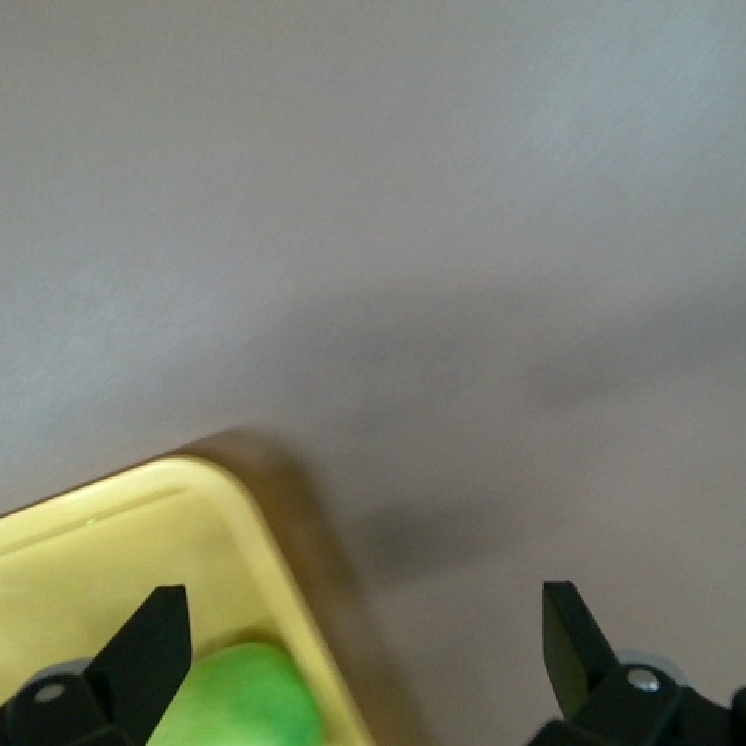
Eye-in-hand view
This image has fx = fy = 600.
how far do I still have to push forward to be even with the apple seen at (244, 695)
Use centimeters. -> 10.6
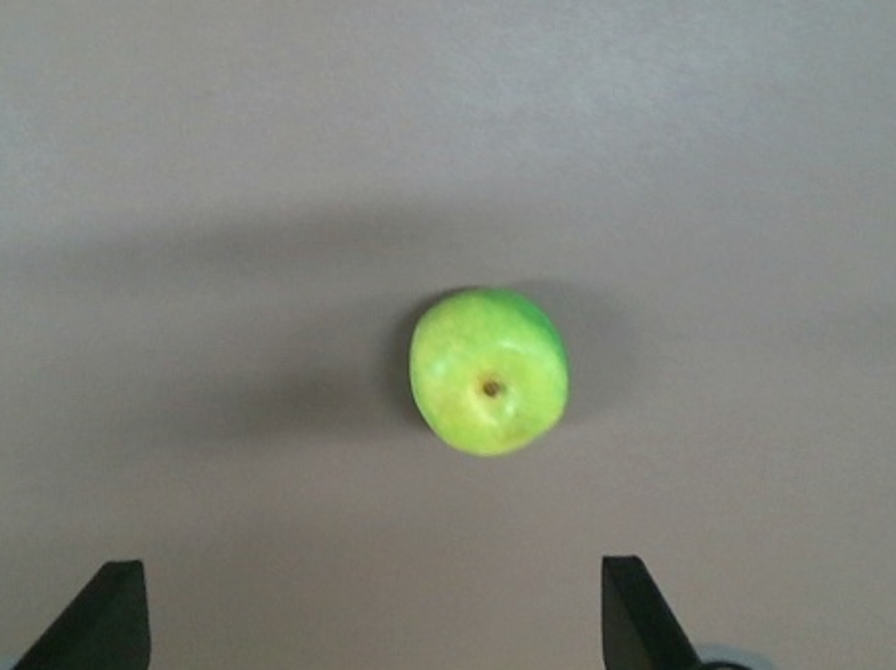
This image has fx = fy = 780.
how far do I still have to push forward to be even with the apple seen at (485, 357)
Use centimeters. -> 19.7
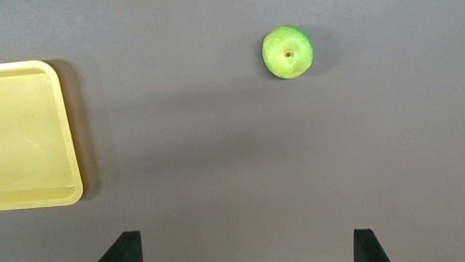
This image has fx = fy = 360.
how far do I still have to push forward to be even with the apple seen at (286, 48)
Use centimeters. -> 38.3
